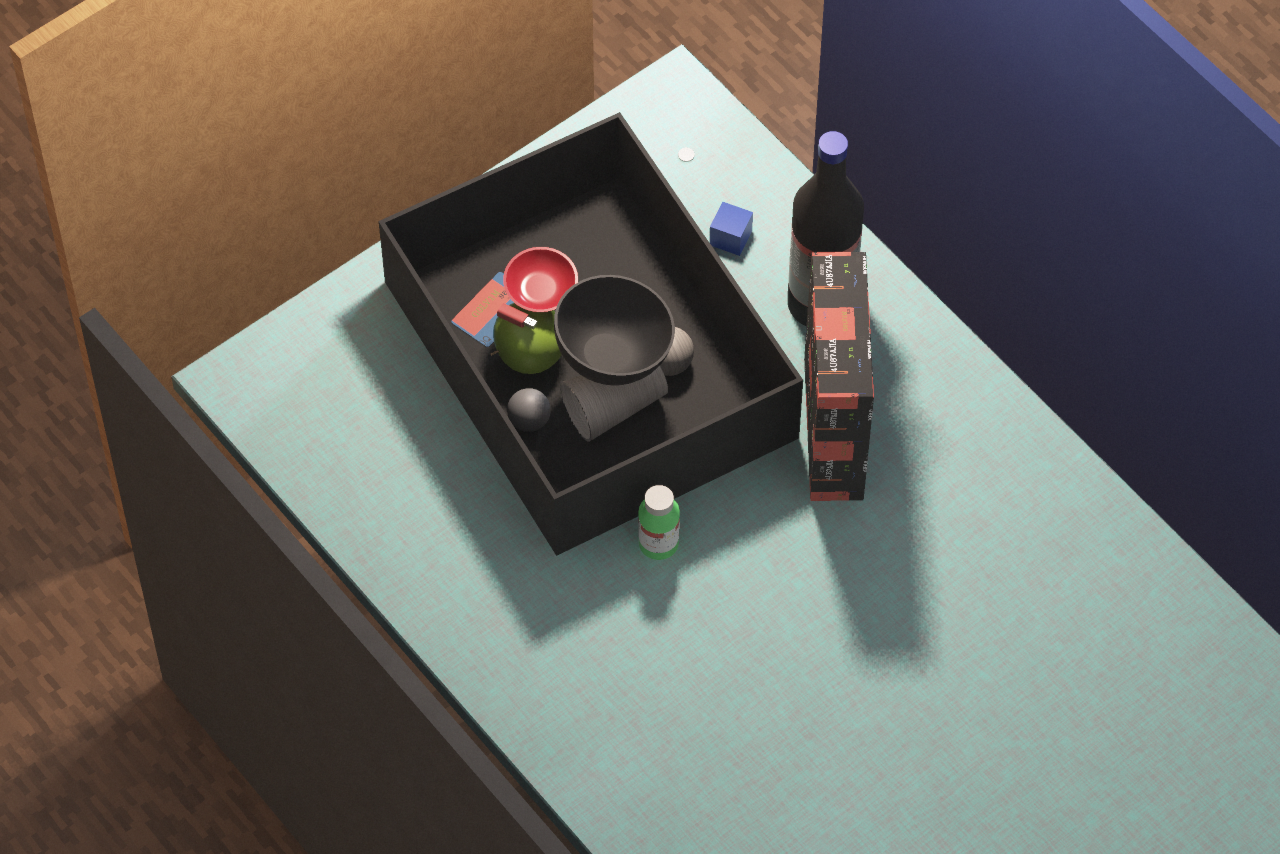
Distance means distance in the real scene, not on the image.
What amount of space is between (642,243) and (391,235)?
0.997ft

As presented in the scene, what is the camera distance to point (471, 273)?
167.10 inches

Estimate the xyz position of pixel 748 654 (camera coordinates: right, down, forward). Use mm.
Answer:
(114, 239, 4000)

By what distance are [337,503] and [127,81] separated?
19.80 inches

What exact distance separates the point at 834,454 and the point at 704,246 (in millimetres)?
287

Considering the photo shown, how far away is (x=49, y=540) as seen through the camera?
479.7 centimetres

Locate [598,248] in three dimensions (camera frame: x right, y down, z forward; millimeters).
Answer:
(-46, -200, 4262)

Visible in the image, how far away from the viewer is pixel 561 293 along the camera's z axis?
4134 mm

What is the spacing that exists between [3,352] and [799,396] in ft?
4.368

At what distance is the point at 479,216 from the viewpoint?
4226 millimetres

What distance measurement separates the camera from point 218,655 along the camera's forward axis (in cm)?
436.0

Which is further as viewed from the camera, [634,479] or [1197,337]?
[1197,337]

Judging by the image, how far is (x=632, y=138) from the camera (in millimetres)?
4198

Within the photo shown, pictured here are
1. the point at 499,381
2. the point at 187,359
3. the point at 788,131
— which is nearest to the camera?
the point at 499,381

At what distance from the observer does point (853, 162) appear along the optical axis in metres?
4.783

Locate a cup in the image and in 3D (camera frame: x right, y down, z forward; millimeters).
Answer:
[608,401], at (-34, -27, 4086)

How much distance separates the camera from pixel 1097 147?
424.1cm

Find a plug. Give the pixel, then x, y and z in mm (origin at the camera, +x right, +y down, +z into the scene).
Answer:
(516, 316), at (-133, -119, 4104)
